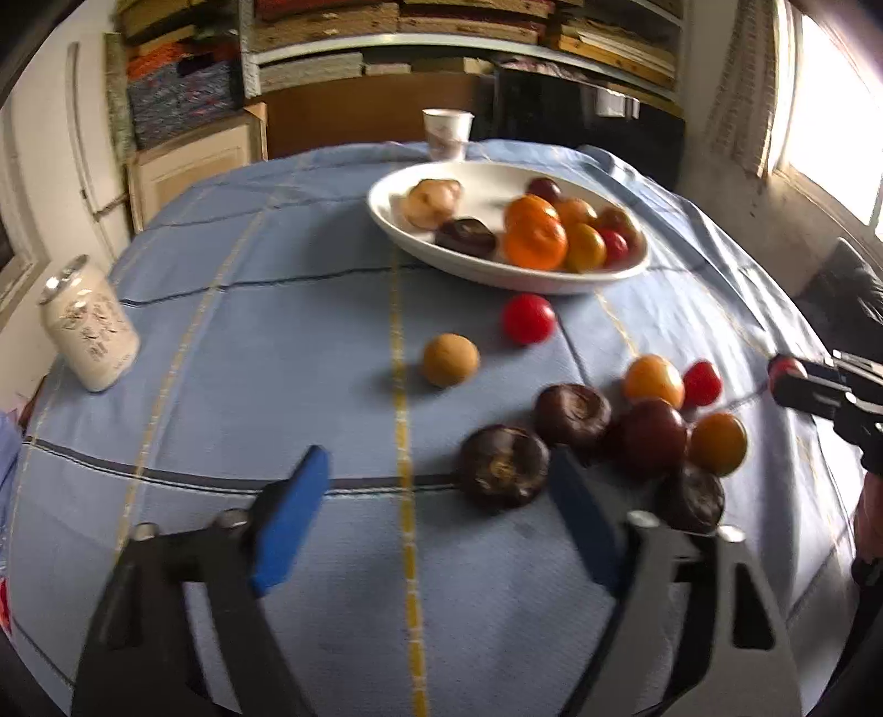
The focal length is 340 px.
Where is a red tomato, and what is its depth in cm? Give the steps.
Position in the image: (528, 317)
Endpoints: (529, 294), (529, 343)
Size in the image = 343 − 294 = 49 px
Real size ≈ 2.9 cm
Distance = focal length × real size / size in the image = 340 × 2.9 / 49 = 20.1 cm
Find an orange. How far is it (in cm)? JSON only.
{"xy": [538, 242], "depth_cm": 21.3}
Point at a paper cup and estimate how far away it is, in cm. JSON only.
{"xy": [446, 128], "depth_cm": 40.9}
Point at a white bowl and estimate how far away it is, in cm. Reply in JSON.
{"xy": [491, 185], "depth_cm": 35.6}
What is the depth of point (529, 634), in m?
0.097
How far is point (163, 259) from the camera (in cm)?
27.3
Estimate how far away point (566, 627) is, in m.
0.098
